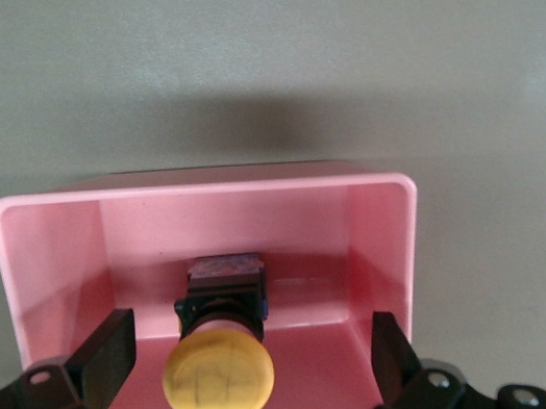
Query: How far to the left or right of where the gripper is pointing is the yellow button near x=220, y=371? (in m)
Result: 0.011 m left
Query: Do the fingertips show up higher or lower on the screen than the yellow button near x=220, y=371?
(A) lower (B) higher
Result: (B)
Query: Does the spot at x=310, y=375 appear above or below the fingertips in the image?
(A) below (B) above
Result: (A)
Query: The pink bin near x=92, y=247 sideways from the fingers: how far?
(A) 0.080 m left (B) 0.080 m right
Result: (A)
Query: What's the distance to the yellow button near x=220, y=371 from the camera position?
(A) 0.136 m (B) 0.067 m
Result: (A)
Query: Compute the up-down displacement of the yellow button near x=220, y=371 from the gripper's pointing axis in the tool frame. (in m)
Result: 0.004 m down
